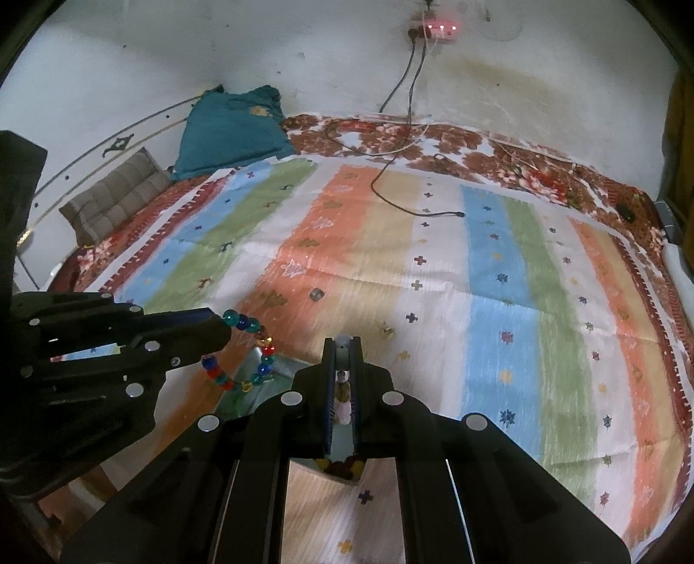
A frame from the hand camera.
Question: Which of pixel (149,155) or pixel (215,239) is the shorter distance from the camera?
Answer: Pixel (215,239) is in front.

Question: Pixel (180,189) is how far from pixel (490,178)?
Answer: About 0.911 meters apart.

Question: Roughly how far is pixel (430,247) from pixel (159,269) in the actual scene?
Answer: Close to 0.504 meters.

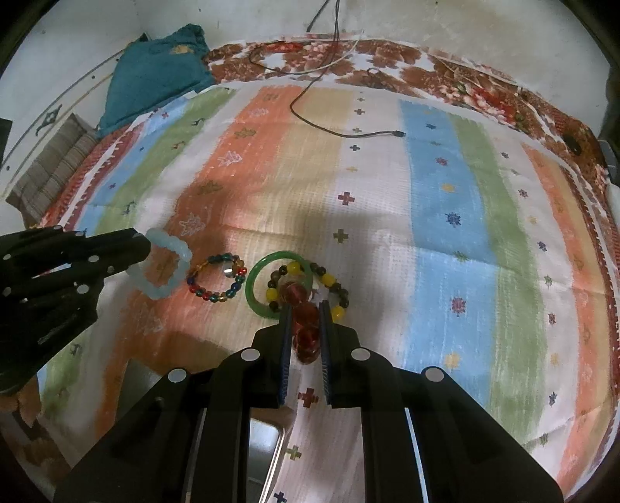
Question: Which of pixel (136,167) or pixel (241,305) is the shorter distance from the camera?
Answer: Pixel (241,305) is in front.

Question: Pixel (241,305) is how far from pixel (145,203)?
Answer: About 0.238 meters apart.

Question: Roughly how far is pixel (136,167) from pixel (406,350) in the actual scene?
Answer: Close to 0.538 meters.

